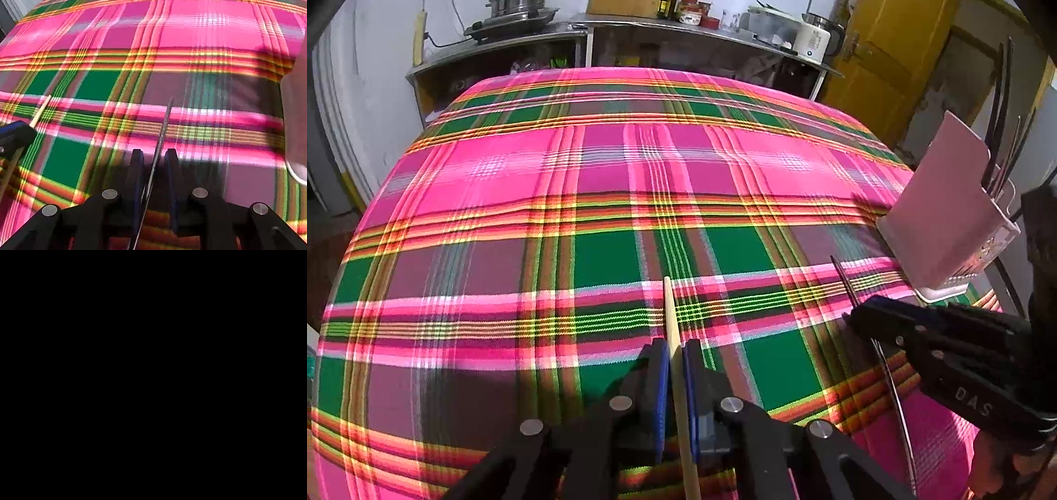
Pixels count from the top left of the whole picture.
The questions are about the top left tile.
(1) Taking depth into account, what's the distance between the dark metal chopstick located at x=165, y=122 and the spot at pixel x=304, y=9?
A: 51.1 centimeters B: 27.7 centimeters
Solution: B
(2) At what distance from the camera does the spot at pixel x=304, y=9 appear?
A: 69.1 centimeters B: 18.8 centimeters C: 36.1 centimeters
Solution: B
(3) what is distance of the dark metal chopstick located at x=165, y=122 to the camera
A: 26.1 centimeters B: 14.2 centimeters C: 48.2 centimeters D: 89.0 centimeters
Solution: B
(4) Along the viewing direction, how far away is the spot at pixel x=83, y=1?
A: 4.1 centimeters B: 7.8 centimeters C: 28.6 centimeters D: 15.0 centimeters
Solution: C
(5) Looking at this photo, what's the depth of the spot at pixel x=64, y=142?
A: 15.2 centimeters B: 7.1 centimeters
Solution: A
